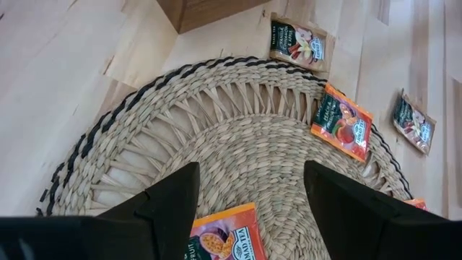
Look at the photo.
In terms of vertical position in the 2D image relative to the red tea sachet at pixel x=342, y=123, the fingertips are further down.
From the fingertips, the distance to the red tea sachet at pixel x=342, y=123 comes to 184 mm.
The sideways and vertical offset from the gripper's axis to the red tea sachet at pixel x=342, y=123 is 109 mm right and 22 mm down.
